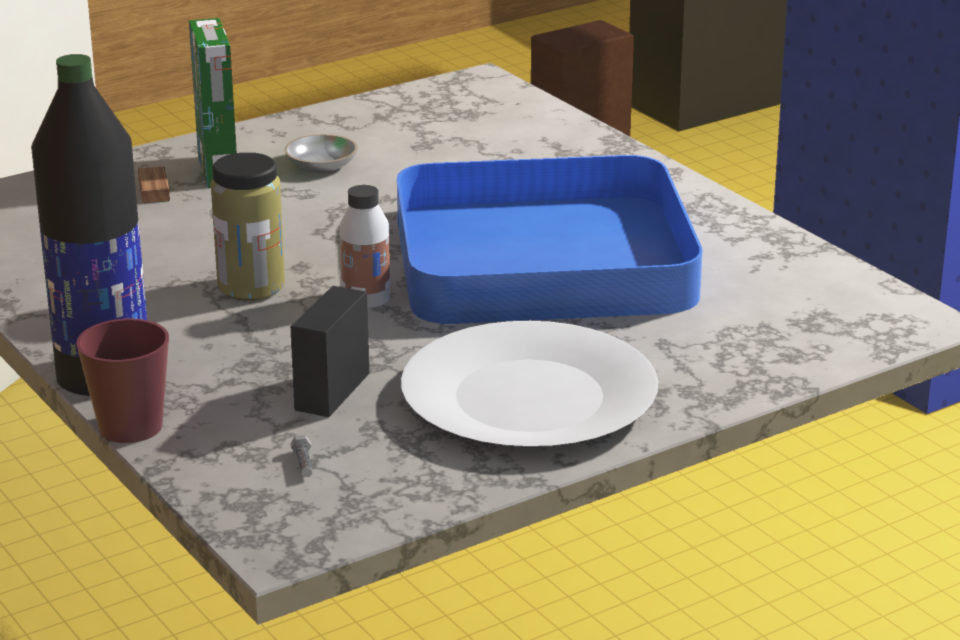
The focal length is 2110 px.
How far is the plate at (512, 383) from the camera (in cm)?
192.0
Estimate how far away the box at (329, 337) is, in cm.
194.0
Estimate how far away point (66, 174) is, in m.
1.84
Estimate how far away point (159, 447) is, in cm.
185.9
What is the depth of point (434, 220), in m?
2.27
